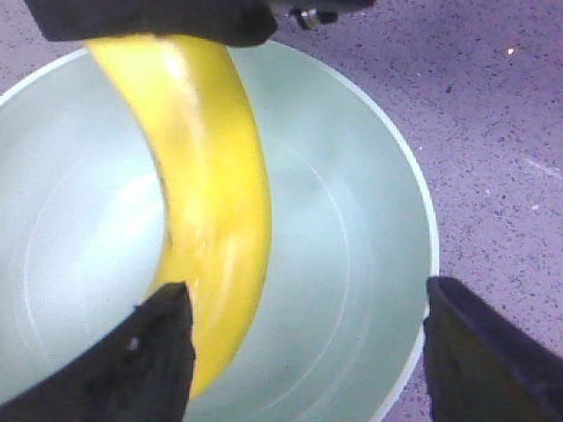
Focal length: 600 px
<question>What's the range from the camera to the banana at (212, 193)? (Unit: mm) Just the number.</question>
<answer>179</answer>
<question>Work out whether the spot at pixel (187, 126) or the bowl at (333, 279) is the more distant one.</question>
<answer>bowl at (333, 279)</answer>
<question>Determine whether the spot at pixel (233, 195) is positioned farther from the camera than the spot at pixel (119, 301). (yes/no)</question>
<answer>no</answer>
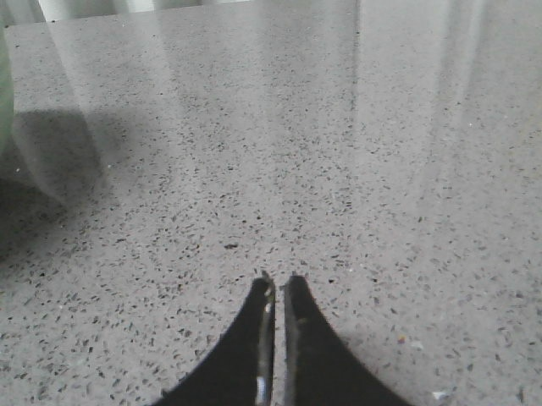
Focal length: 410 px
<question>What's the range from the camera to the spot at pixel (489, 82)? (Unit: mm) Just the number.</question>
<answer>310</answer>
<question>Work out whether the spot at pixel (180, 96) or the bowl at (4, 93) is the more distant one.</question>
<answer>spot at pixel (180, 96)</answer>
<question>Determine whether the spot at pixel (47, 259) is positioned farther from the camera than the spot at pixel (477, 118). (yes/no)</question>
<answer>no</answer>
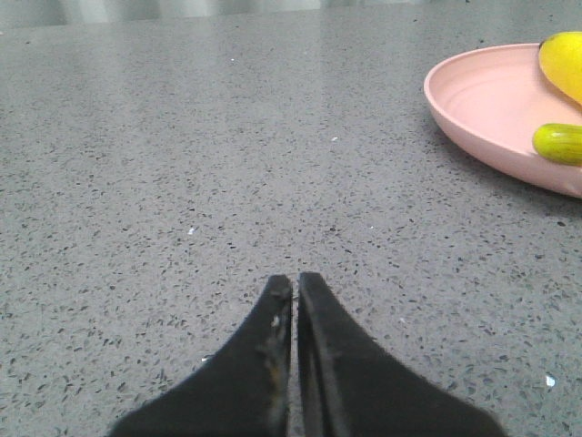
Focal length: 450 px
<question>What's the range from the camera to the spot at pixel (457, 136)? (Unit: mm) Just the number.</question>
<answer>246</answer>
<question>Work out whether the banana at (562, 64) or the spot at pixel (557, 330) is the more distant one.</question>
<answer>banana at (562, 64)</answer>
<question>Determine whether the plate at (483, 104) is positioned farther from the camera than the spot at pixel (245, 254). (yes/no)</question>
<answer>yes</answer>
